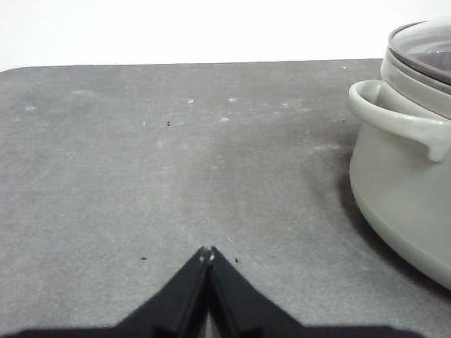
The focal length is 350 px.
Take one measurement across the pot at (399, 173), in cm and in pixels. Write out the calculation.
True size ≈ 17.9 cm
Opposite edges: (399, 28), (399, 255)
Size in pixels = 255 − 28 = 227 px
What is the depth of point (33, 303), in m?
0.244
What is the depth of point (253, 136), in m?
0.443
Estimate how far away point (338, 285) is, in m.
0.252
